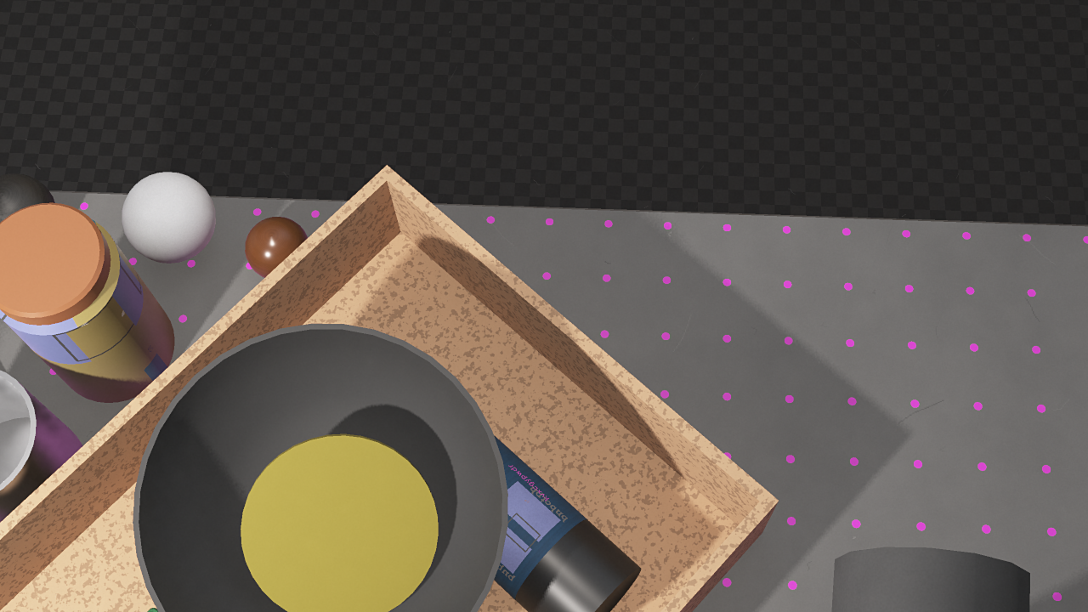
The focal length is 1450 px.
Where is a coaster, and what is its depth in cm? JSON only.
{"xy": [339, 526], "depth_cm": 77.1}
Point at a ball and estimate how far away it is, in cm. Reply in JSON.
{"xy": [168, 218], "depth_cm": 87.4}
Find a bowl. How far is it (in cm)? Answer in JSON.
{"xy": [286, 410], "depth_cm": 80.2}
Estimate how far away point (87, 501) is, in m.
0.830
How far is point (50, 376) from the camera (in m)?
0.894
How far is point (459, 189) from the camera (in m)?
1.842
